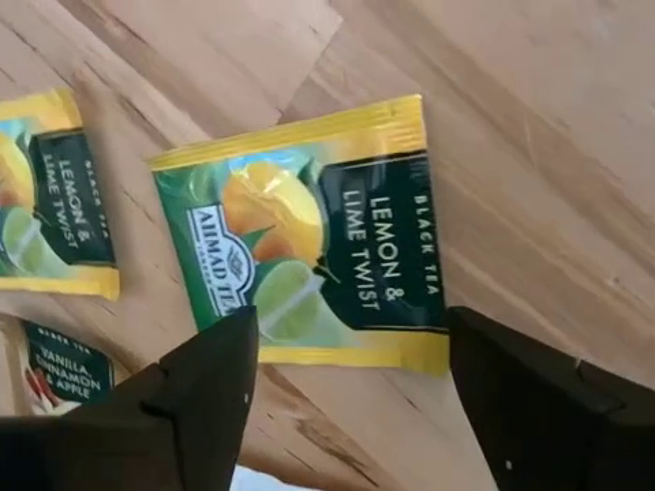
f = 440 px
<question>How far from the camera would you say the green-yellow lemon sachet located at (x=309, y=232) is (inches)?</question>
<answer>It's 4.3 in away.</answer>
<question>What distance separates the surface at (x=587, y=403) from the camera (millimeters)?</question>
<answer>Looks like 62 mm.</answer>
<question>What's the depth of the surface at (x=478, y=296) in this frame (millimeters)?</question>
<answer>Approximately 102 mm.</answer>
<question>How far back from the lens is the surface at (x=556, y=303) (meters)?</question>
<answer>About 0.097 m from the camera.</answer>
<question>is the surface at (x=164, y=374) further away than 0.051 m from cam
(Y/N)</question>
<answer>Y</answer>
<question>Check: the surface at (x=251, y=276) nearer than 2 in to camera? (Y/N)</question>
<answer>N</answer>
